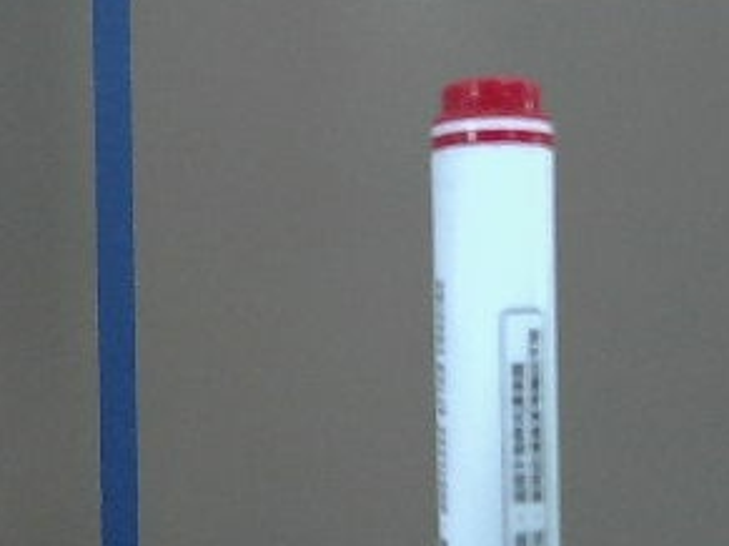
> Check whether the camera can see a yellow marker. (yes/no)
no
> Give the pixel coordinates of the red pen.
497,487
